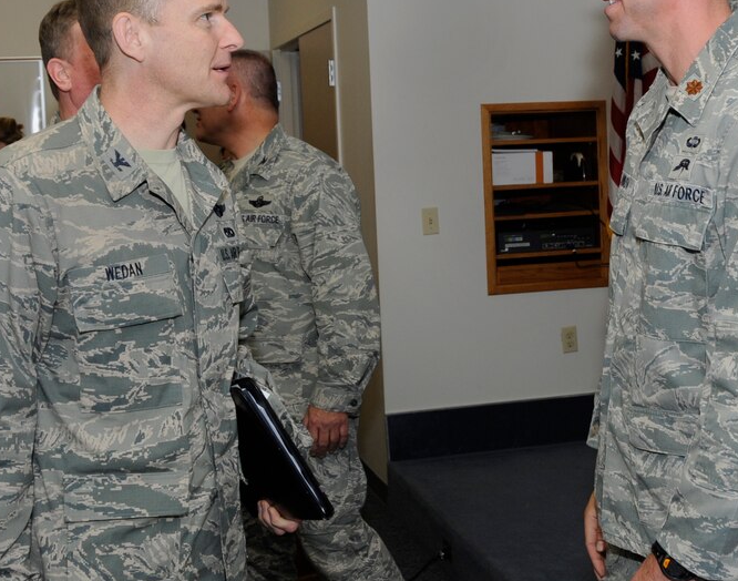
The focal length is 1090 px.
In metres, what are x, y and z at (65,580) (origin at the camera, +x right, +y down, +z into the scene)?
(-0.45, 0.43, 1.62)

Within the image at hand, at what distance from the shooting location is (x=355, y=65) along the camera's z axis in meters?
4.90

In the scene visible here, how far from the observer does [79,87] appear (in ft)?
8.60

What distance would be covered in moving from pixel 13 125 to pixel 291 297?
11.3 ft

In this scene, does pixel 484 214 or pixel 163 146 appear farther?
pixel 484 214

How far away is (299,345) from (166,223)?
4.02ft

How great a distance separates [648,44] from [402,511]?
3.15m

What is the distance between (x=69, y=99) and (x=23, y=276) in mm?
1256

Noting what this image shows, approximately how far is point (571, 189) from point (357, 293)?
8.05 feet

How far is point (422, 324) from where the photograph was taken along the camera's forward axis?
480 cm

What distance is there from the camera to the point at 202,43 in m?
1.74

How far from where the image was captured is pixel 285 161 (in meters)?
2.87

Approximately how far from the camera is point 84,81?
8.55 feet

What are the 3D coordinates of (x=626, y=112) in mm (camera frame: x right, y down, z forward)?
(1127, -778, 4715)

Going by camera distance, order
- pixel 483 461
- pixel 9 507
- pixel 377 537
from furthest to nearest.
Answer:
pixel 483 461, pixel 377 537, pixel 9 507

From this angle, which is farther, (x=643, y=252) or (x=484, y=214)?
(x=484, y=214)

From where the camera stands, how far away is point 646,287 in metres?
1.56

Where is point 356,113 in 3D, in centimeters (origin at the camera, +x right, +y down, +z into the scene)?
(-6, -81, 495)

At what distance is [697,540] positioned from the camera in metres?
1.38

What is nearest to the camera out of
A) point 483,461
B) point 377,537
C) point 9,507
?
point 9,507

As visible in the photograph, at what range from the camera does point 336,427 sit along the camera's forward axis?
281 cm

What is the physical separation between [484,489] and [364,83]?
5.99 feet
